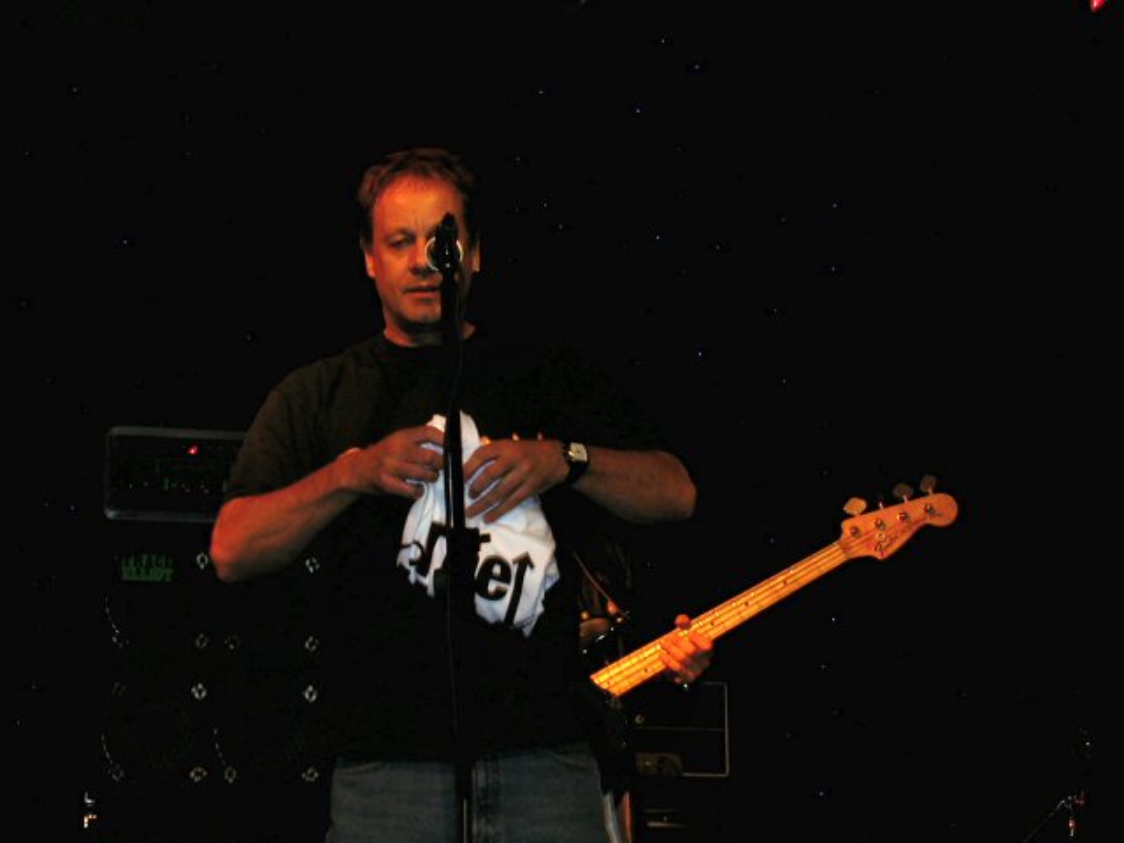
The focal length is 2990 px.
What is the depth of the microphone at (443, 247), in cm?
397.0
